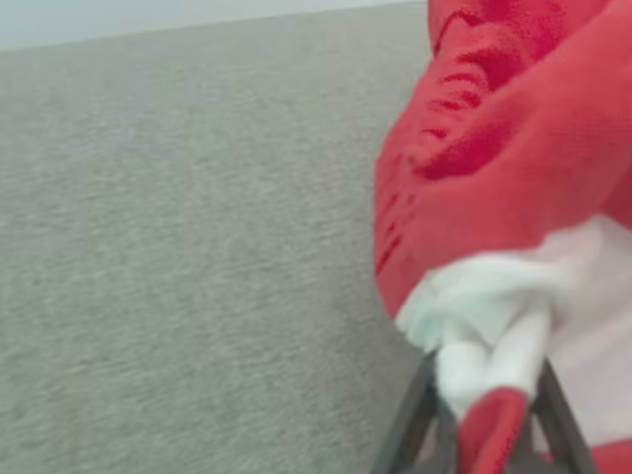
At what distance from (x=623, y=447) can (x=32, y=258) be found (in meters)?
0.146

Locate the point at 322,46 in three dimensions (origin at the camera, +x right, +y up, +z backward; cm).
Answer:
(0.4, 7.5, -31.0)

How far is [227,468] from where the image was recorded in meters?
0.140

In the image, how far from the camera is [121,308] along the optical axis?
17.7 centimetres

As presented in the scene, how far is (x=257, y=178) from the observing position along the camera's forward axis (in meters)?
0.220

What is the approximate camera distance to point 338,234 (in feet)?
0.646

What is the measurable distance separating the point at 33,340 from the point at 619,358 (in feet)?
0.414

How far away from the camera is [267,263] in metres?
0.188

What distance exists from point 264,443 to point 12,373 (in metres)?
0.057

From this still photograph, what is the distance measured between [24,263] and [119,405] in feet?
0.184

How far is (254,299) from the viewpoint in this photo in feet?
0.584

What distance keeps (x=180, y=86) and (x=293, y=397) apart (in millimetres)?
156

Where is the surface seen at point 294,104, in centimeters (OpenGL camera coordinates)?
(-0.6, 4.4, -26.0)

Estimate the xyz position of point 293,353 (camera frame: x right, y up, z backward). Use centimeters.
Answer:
(-0.5, -2.6, -16.3)

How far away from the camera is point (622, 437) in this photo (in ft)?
0.437

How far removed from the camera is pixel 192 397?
0.155 metres

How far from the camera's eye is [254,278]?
0.183 metres
